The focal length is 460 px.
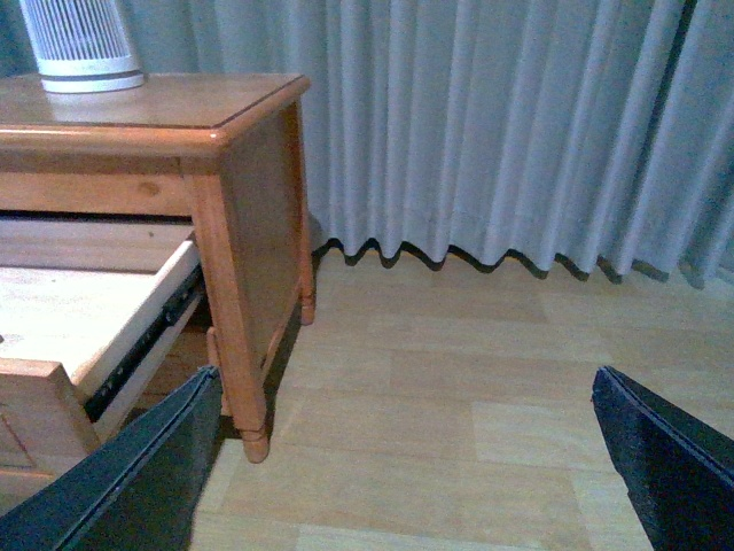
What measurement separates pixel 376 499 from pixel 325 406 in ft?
0.65

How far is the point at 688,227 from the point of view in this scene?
3.557 feet

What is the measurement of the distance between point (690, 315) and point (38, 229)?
4.038 feet

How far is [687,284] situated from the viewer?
1144 millimetres

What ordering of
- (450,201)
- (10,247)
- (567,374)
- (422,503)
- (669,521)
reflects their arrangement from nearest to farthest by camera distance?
(669,521) → (10,247) → (422,503) → (567,374) → (450,201)

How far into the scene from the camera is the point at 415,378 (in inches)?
34.02

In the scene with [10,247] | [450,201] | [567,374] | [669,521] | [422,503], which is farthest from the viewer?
[450,201]

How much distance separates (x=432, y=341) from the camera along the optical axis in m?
0.96

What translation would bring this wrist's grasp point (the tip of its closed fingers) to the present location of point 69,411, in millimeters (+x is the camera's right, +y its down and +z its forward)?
(-207, 65, 202)

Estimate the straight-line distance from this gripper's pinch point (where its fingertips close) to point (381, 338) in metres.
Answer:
0.88

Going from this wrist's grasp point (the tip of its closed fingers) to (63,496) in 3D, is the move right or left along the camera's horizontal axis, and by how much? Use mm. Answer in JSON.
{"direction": "left", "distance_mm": 51}

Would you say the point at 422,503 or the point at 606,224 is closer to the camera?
the point at 422,503

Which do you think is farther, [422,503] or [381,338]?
[381,338]

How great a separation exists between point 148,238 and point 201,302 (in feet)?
0.32

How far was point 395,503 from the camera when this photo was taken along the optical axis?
25.37 inches

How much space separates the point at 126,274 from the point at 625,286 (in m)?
1.11

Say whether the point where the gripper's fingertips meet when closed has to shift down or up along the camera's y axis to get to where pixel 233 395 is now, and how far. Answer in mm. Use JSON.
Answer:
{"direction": "down", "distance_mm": 130}

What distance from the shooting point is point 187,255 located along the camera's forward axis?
0.49m

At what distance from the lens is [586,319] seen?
102.0cm

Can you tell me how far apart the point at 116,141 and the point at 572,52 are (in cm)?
87.0

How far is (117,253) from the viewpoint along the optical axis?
518 millimetres

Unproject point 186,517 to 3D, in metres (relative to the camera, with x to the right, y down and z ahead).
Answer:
(-0.034, 0.045, 0.086)

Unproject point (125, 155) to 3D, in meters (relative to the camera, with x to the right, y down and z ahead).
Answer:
(-0.236, -0.123, 0.443)

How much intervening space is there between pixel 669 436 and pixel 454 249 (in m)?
1.25

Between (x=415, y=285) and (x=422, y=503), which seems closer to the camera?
(x=422, y=503)

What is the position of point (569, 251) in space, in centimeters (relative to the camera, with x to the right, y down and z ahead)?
(52.0, -7.5, 117.1)

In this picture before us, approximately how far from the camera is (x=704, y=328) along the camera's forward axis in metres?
0.99
